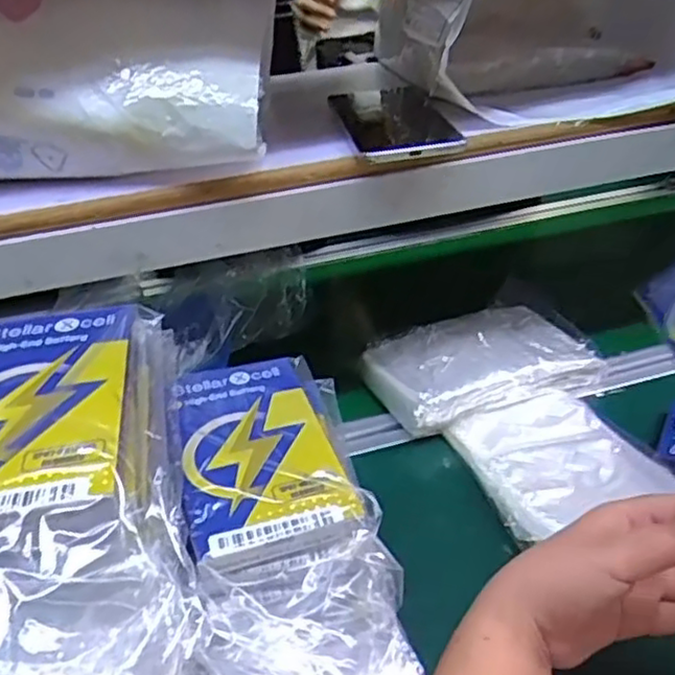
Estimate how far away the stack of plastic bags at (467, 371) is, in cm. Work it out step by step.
Edge pixels: (375, 396), (571, 336)
Physical size ~ 18.5 cm
Size in the image = sqrt((571 - 375)**2 + (396 - 336)**2) = 205 px
Focal length ~ 710 px
Distance from the camera = focal length * physical size / size in the image = 710 * 18.5 / 205 = 64.1 cm
